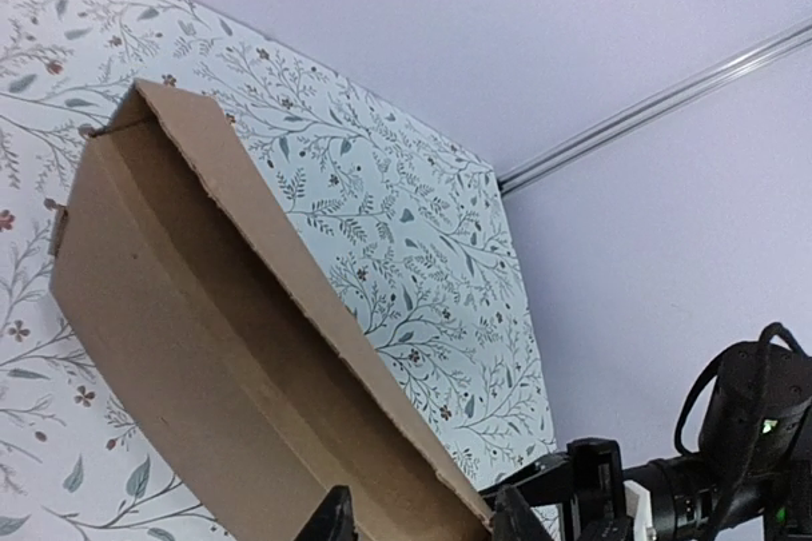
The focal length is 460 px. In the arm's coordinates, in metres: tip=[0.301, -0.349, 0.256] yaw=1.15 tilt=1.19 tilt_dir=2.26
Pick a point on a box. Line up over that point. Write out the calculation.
Box: pixel (200, 303)
Spot straight below the gripper: (135, 486)
Gap right in the image ≈ -0.030 m, ignoring height (the point only appears right of the landing spot because of the viewpoint)
Gap up in the image ≈ 0.071 m
Image right, in the arm's axes = (cos(yaw), sin(yaw)) = (cos(1.15), sin(1.15)) = (0.408, 0.913)
Image up, in the arm's axes = (-sin(yaw), cos(yaw)) = (-0.913, 0.408)
Move = gap right × image right + gap up × image up = -0.030 × (0.408, 0.913) + 0.071 × (-0.913, 0.408) = (-0.077, 0.002) m
Goal = tip + move = (0.301, -0.349) + (-0.077, 0.002) = (0.224, -0.347) m
Length of the move = √((-0.077)² + 0.002²) = 0.077 m
Lined up to begin with (within 0.02 m)? 0.077 ≥ 0.02, so no
